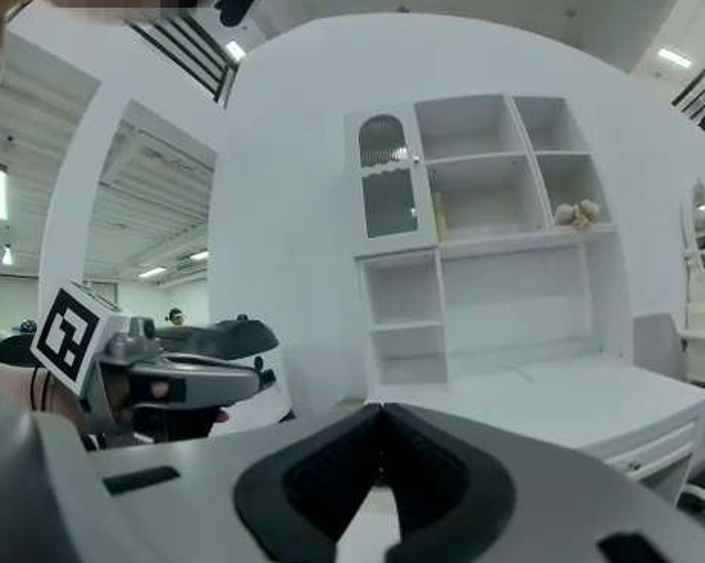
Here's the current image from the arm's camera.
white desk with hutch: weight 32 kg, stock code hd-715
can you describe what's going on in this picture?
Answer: it's a wide, curved view of a bright room with white walls, where a white desk with a hutch of shelves stands against the wall. dark gripper jaws poke in at the bottom, and on the left there's another grey handheld device with a black-and-white marker cube on it. openings on the left look through to another area with ceiling lights.
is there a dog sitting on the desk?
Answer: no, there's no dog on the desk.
Where along the depth axis is the desk seen at (576, 406), counting from the camera (cm)?
Answer: 36.2 cm
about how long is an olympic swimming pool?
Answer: an olympic swimming pool is 50 metres long.
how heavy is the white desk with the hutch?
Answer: it weighs 32 kg.
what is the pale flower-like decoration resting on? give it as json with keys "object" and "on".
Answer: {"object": "pale flower-like decoration", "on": "white shelf"}
